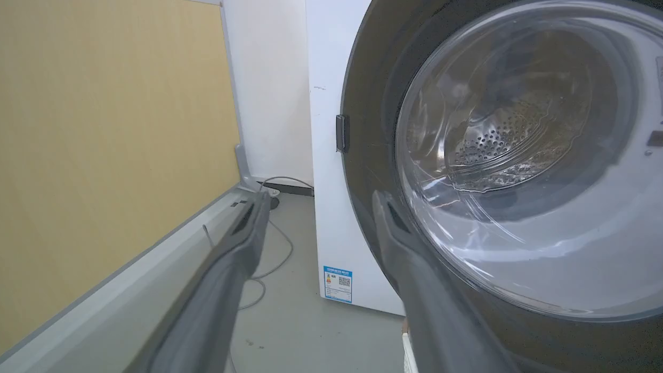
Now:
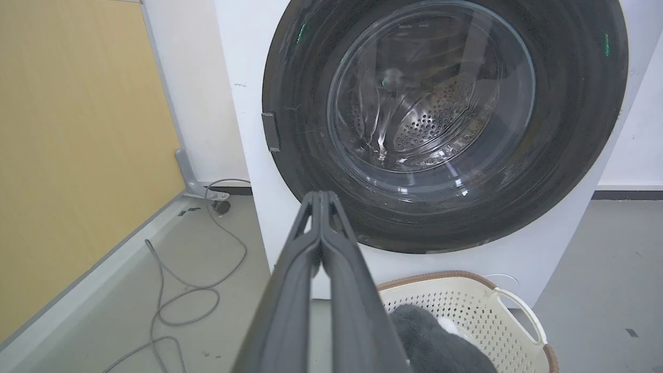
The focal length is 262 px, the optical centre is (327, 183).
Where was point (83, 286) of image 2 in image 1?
[146, 261]
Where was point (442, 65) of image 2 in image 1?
[522, 81]
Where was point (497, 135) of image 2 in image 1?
[576, 157]
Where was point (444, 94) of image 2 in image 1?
[518, 110]
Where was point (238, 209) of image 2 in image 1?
[286, 206]
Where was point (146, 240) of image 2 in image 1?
[204, 225]
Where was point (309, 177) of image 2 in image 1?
[371, 183]
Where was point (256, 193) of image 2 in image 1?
[317, 195]
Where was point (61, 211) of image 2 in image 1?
[137, 192]
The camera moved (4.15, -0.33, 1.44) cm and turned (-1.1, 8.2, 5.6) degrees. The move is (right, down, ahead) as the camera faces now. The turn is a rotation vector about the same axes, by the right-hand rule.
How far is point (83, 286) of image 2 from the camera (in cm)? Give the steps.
In image 1: (146, 261)
Lens distortion: too large to triangulate
Depth by eye ≈ 72.6 cm
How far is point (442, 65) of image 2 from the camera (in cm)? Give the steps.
In image 1: (522, 81)
Lens distortion: too large to triangulate
Depth by eye ≈ 39.9 cm
